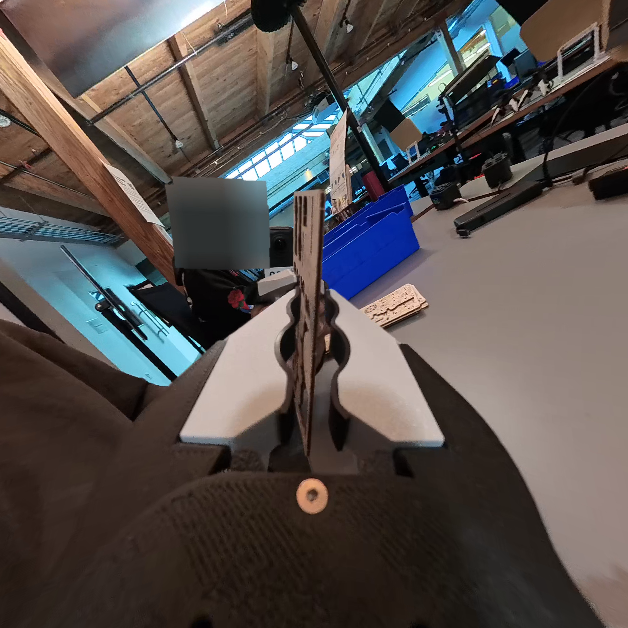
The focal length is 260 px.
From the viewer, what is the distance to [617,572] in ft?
0.351

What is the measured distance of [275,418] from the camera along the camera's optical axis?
0.069 m

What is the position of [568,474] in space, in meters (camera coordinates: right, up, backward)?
(0.135, -0.085, -0.139)

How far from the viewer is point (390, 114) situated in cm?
240.1

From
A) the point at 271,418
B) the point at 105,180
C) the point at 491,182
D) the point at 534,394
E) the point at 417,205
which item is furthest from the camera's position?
the point at 105,180

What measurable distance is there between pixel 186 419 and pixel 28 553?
23.0 centimetres

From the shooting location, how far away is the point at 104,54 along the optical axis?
5.529 ft

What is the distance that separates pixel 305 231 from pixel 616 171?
1.355ft

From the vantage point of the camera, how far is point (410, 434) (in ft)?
0.213

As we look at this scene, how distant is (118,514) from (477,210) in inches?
24.21

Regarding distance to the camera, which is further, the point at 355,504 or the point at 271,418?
the point at 271,418

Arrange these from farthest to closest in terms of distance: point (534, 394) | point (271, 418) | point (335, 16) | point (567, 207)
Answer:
point (335, 16) → point (567, 207) → point (534, 394) → point (271, 418)

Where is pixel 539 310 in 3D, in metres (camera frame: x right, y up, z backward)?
(0.207, 0.003, -0.242)

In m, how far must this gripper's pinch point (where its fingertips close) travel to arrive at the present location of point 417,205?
1.006

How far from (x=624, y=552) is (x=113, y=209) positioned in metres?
2.211

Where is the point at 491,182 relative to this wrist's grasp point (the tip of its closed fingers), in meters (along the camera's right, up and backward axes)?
(0.419, 0.296, -0.470)

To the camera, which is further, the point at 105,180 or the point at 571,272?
the point at 105,180

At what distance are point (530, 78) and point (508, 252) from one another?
1.909 metres

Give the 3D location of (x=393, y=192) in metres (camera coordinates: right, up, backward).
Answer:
(0.256, 0.392, -0.848)

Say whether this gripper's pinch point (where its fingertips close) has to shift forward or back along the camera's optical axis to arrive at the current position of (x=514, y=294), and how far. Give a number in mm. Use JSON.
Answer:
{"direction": "forward", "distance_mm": 127}

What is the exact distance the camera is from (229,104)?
472.1 cm

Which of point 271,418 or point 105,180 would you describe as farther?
point 105,180

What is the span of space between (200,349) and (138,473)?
1504mm

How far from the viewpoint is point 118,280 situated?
15.977 ft

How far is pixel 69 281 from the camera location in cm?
379.9

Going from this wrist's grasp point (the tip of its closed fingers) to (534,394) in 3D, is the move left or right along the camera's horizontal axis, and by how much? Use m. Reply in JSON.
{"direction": "right", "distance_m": 0.153}

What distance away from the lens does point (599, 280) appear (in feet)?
0.753
